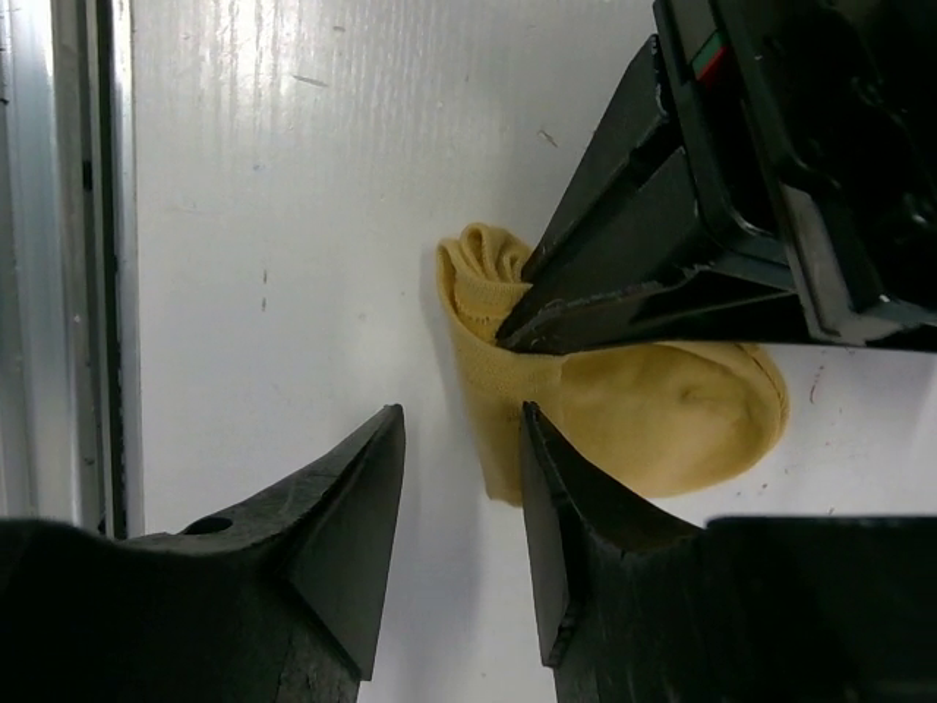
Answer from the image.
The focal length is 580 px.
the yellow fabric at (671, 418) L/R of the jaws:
right
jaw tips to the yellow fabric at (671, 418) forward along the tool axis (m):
0.013
